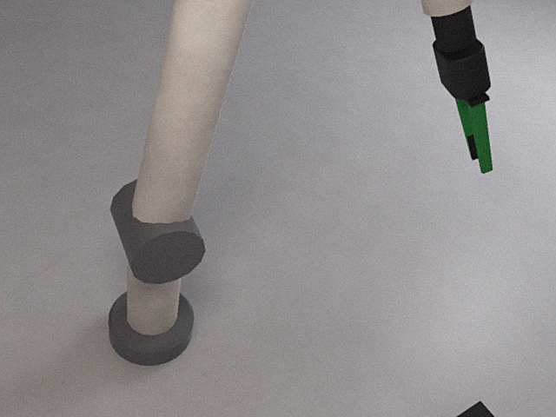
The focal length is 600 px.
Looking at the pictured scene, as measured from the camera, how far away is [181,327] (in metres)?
0.707

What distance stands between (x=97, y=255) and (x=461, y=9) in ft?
1.799

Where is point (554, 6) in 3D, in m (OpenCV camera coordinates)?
(0.875, -0.639, 1.860)

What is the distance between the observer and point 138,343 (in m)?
0.682

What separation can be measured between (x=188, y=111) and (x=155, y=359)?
0.327 metres

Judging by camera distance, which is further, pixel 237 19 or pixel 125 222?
pixel 125 222

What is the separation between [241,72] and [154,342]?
0.689 m

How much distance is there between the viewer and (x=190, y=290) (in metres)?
0.794

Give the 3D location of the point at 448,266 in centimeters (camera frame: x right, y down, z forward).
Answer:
(26.4, 8.9, 91.4)

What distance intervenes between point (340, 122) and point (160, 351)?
2.054 feet

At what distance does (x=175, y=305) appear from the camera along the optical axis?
68.6cm

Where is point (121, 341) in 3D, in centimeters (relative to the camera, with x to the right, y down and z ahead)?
(-17.8, 15.1, 68.3)

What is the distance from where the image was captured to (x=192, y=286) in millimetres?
800

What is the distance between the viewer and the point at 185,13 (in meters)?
0.450

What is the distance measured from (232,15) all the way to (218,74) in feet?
0.167

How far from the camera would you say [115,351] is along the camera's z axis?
703 mm

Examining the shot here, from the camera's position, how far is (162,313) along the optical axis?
0.671 meters

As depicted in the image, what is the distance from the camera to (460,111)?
764 mm

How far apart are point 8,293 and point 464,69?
60.5cm
